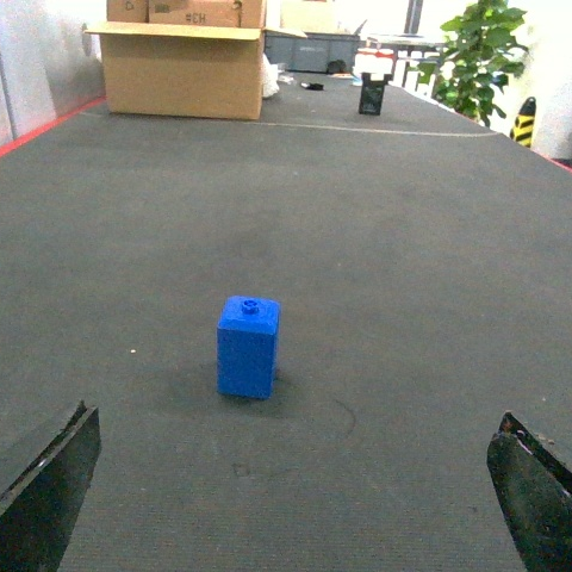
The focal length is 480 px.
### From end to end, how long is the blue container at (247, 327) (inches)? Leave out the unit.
3.3

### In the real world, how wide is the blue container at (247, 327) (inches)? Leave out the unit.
1.8

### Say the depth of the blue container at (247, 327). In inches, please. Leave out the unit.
14.6

